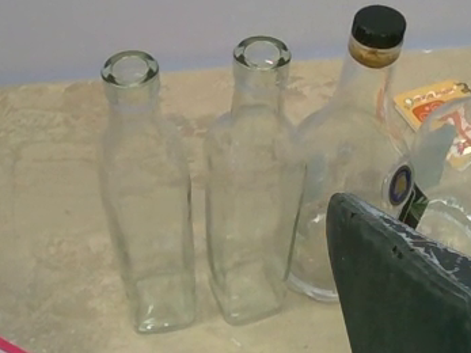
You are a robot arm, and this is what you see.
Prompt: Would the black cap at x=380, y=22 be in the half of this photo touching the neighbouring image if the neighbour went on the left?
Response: no

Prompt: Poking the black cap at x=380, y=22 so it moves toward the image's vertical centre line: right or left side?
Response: right

